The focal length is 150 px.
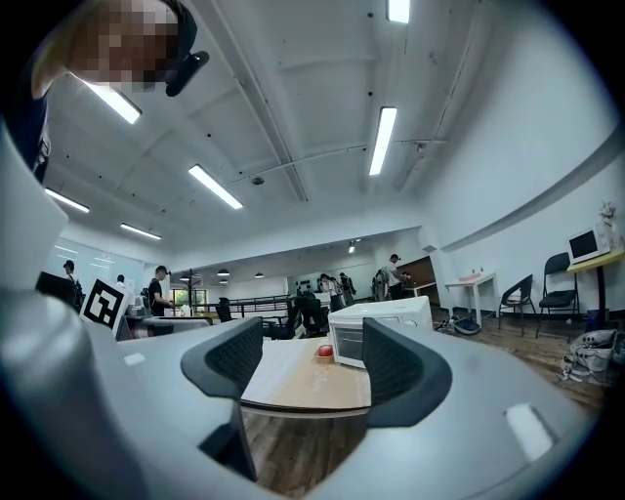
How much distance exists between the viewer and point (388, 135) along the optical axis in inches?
59.36

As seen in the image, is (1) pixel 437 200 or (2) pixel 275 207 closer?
(1) pixel 437 200

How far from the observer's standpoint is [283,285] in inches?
190.56

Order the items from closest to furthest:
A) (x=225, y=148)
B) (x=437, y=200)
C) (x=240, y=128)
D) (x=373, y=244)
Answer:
1. (x=240, y=128)
2. (x=225, y=148)
3. (x=437, y=200)
4. (x=373, y=244)

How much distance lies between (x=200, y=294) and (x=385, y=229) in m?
6.647

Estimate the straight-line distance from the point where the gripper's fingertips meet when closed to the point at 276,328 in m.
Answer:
2.823

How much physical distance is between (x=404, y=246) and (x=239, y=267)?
587.5 centimetres

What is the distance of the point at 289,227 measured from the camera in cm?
363.0

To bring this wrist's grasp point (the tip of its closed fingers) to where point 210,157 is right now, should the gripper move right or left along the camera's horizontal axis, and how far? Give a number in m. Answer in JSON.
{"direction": "left", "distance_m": 1.831}

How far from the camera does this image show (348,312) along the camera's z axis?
0.668m

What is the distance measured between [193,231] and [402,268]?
24.347ft

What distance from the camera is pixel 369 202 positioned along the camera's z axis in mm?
3441

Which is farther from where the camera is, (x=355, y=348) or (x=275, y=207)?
(x=275, y=207)

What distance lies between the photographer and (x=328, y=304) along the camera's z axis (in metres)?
3.633

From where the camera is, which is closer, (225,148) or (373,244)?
(225,148)

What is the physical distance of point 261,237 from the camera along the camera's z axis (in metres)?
3.690

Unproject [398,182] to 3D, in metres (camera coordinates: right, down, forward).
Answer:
(2.148, -1.600, 3.185)

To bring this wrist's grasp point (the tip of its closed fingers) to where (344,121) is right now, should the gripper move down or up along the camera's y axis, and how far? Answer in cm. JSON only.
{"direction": "up", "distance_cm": 198.8}

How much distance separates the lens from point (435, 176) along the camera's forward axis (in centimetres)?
237.2

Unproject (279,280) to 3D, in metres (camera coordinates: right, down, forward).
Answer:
(-1.102, 1.163, 4.898)

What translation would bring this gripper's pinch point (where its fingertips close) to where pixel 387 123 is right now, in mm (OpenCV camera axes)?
(904, -1527, 1242)

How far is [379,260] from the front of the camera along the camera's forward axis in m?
5.257

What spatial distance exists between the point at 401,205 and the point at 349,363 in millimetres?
3732

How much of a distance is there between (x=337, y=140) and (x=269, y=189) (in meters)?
1.902

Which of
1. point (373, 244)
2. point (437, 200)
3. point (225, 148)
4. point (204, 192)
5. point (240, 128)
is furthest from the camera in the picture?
point (373, 244)

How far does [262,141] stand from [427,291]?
543.3 cm

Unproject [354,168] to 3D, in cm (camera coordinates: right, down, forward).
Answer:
(89.6, -167.7, 288.9)
